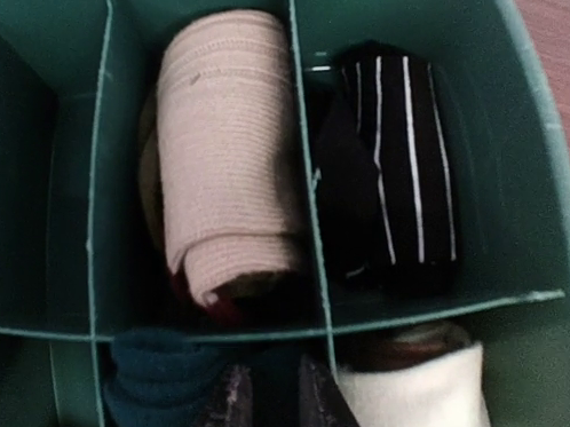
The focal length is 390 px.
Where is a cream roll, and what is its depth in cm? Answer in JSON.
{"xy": [229, 153], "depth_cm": 10.3}
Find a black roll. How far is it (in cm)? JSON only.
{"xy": [394, 166], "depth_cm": 12.9}
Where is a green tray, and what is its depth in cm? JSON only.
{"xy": [537, 119], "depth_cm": 8.3}
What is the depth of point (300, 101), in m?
0.102
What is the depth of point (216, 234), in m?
0.094
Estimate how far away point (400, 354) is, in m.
0.096
